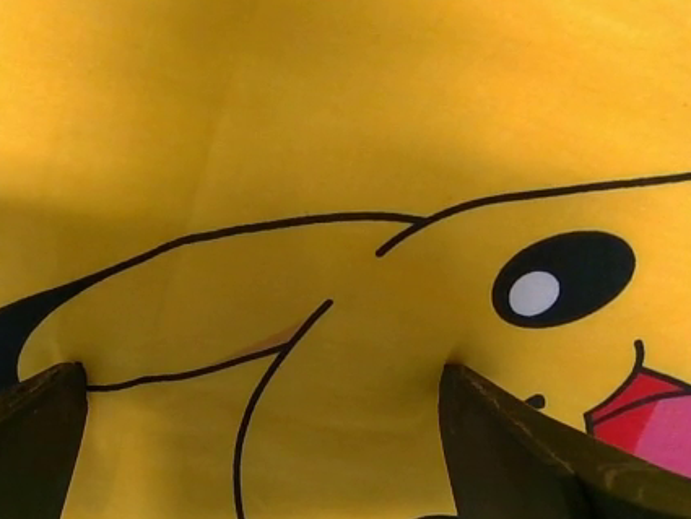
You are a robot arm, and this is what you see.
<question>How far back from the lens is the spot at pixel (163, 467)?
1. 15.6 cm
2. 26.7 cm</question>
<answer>1. 15.6 cm</answer>
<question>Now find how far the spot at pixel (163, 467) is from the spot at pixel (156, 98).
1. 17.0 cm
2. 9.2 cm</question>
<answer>2. 9.2 cm</answer>
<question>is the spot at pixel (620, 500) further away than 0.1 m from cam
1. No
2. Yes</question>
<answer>1. No</answer>
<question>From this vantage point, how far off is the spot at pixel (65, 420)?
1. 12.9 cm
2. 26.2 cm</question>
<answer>1. 12.9 cm</answer>
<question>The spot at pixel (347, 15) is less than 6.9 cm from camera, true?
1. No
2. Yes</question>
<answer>1. No</answer>
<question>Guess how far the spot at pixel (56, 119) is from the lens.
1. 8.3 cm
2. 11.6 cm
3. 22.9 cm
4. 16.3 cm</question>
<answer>2. 11.6 cm</answer>
